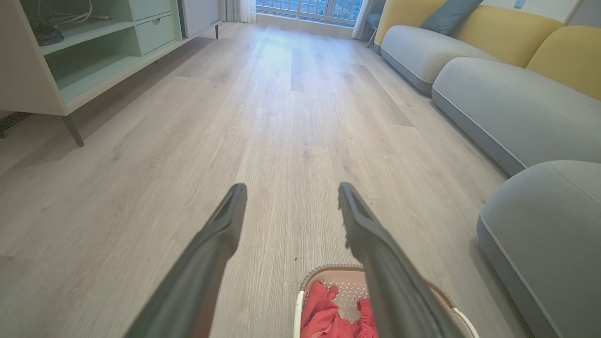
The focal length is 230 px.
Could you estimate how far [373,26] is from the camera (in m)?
3.175

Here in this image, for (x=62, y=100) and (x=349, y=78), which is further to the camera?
(x=349, y=78)

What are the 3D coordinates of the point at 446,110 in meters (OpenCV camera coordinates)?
(0.993, -0.349, 1.507)

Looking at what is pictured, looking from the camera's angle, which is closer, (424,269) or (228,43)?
(424,269)

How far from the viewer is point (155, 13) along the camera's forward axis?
1.180 metres

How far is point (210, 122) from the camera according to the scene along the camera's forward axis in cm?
110.5

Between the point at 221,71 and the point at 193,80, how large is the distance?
0.885 feet

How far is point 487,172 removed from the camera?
1.082 meters

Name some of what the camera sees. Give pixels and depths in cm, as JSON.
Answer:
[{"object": "basket", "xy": [329, 277], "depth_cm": 46.5}, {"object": "clothing", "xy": [322, 314], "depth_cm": 42.8}]

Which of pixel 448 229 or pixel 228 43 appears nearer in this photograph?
pixel 448 229

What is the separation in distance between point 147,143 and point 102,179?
8.70 inches

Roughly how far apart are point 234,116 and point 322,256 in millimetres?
833

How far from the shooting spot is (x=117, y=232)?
2.031 feet

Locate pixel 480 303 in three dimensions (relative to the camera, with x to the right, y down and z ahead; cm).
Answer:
(48.5, 37.6, 58.4)

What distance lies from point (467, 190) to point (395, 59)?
175.1cm

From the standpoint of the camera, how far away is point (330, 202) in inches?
31.57

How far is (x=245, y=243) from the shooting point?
643mm

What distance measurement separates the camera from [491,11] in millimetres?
1900
